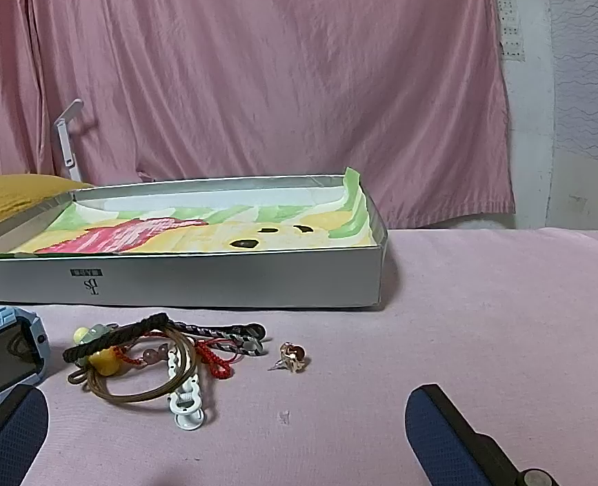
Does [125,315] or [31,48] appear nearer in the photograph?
[125,315]

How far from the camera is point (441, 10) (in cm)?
117.7

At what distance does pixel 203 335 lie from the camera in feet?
0.694

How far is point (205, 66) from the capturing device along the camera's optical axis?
1.299m

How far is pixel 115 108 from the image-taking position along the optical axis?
1.370 metres

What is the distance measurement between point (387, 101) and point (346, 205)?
3.250 ft

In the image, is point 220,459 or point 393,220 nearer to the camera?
point 220,459

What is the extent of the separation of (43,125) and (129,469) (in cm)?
153.8

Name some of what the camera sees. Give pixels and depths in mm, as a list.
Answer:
- pink bed [461,327]: 230 mm
- white clip [187,401]: 168 mm

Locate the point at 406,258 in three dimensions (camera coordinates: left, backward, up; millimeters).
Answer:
(-84, -325, -11)

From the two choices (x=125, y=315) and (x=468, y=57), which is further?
(x=468, y=57)

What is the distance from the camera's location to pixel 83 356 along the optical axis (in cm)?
18.0

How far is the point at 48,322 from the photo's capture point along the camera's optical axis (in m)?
0.236

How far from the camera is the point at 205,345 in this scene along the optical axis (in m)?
0.210

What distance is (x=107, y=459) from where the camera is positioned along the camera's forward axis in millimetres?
140

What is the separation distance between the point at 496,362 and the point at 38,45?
1.689 m

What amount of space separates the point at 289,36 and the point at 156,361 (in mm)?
1258

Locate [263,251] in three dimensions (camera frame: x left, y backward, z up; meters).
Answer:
(0.020, -0.233, -0.005)
